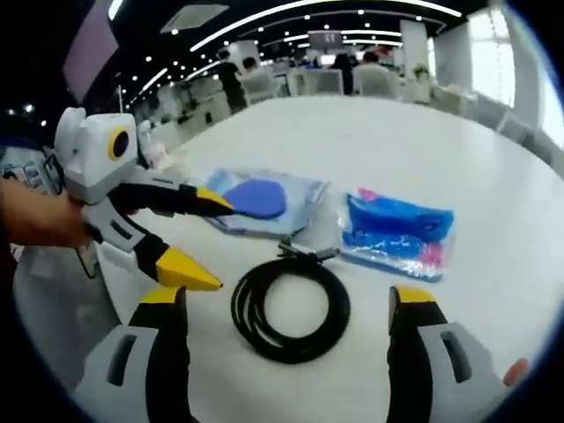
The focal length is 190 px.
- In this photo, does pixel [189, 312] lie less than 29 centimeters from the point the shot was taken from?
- Yes
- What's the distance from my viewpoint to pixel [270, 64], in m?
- Depth: 2.759 meters.
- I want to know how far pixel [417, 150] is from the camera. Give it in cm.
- Around 33.9 centimeters.
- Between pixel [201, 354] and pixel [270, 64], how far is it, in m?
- That's roughly 3.888 meters.
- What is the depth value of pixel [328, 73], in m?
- Close to 1.740 meters.
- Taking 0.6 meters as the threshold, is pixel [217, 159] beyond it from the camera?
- No
